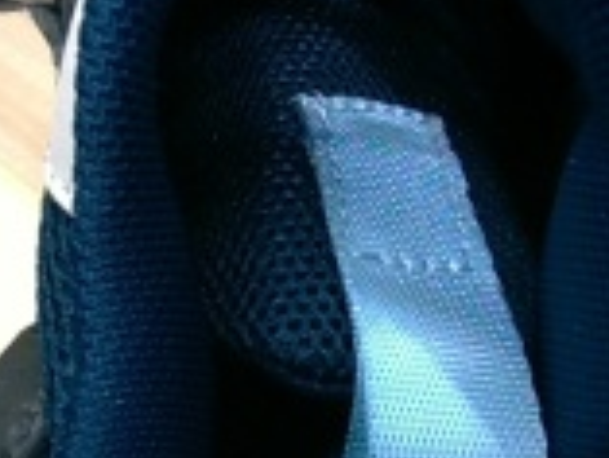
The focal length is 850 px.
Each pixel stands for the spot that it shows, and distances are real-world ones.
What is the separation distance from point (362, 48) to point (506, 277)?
0.088ft

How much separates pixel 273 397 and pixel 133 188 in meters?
0.023

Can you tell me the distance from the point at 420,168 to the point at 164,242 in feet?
0.086

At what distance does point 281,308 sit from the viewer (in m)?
0.076

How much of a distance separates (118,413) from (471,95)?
1.84 inches

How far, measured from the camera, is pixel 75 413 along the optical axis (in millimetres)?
67

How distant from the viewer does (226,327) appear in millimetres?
76

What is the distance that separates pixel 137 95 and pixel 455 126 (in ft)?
0.104

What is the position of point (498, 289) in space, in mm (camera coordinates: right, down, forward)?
(18, 6, 79)

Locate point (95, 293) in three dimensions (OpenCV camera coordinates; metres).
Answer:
(-0.017, 0.005, 0.069)

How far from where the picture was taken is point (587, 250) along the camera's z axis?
0.074 metres

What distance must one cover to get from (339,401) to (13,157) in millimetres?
194

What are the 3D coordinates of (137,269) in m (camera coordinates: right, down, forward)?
(-0.014, 0.004, 0.070)

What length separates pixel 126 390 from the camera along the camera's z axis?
0.067 meters

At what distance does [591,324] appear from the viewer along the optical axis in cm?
7.2

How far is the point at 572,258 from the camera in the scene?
0.245 feet

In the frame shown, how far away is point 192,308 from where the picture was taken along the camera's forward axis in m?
0.072

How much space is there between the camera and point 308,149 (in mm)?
81
